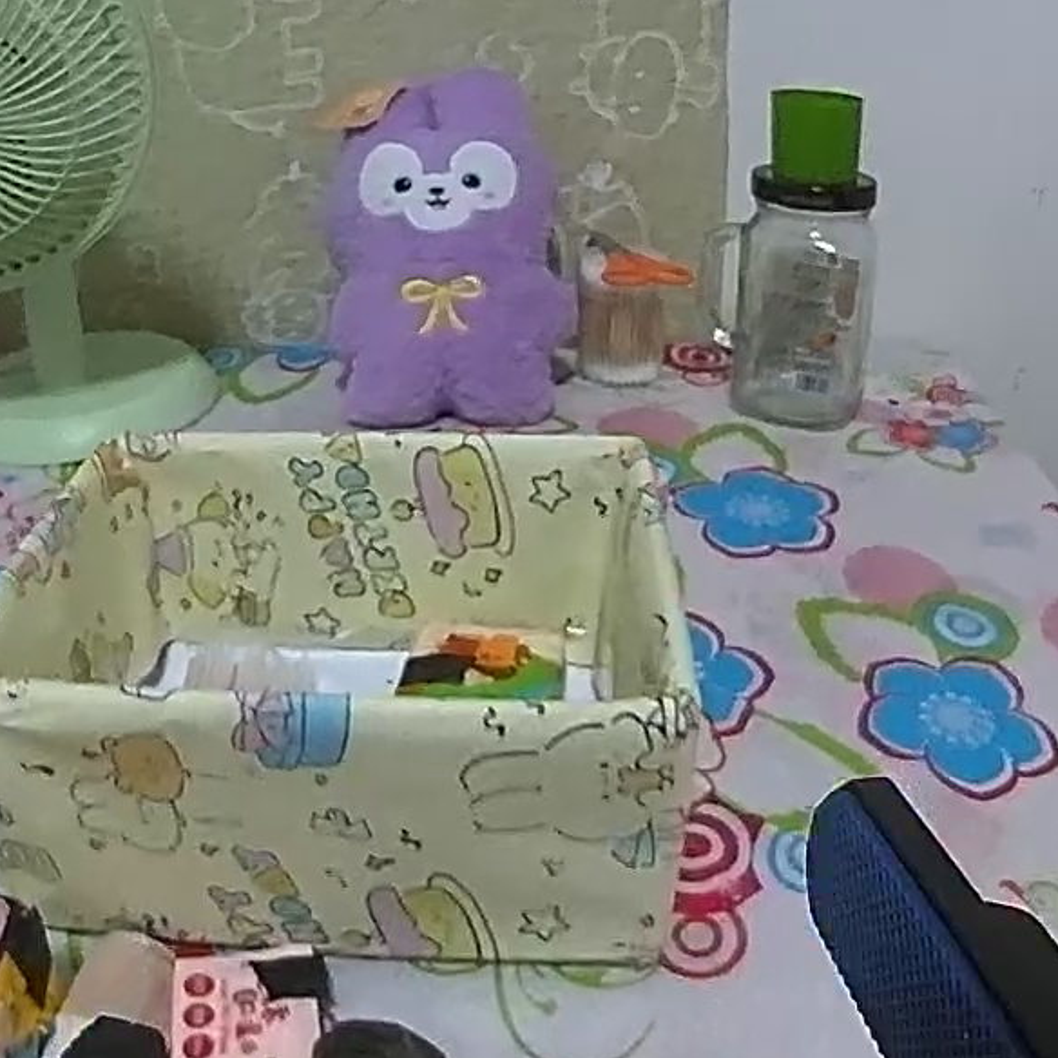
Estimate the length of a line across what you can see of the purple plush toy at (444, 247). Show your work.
Real span ≈ 12.2 cm
Endpoints: (333, 252), (545, 244)
Span in pixels = √((545 - 333)² + (252 - 244)²) = 212 px
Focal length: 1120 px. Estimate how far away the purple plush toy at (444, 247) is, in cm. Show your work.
Distance = focal length · real span / span in pixels = 1120 · 12.2 / 212 = 64.5 cm
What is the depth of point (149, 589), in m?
0.410
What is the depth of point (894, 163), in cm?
66.8
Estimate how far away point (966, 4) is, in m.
0.613
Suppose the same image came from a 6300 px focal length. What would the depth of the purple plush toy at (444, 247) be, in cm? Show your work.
Distance = focal length · real span / span in pixels = 6300 · 12.2 / 212 = 362.5 cm
